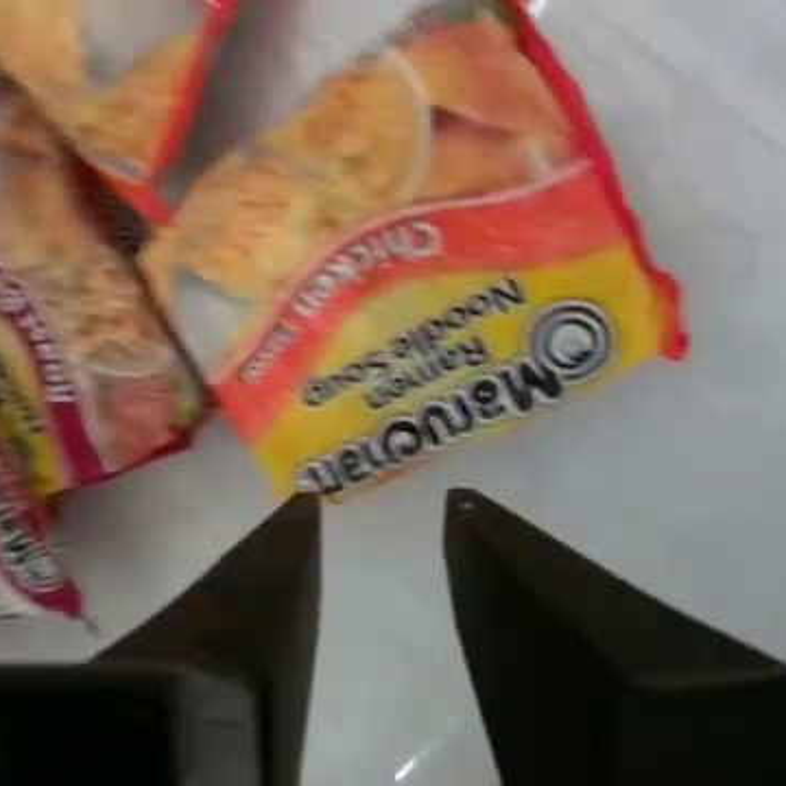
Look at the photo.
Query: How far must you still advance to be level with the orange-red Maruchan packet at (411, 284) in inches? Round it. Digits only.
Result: 4
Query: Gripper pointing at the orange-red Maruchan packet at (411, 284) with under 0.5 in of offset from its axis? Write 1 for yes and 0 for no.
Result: 0
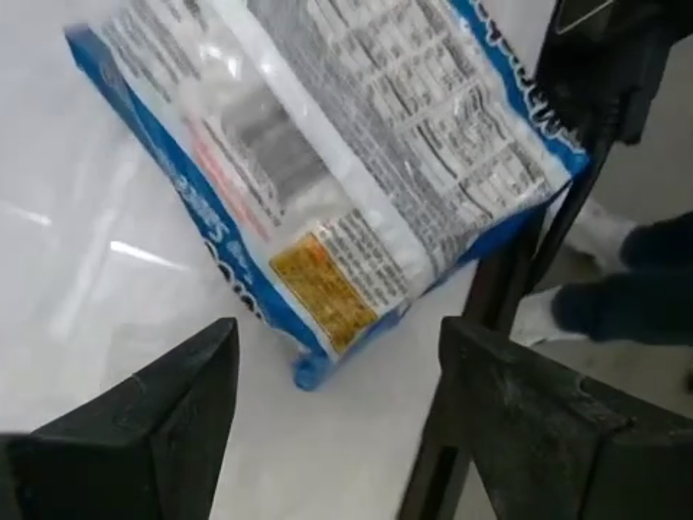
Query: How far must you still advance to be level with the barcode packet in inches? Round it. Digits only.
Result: 2
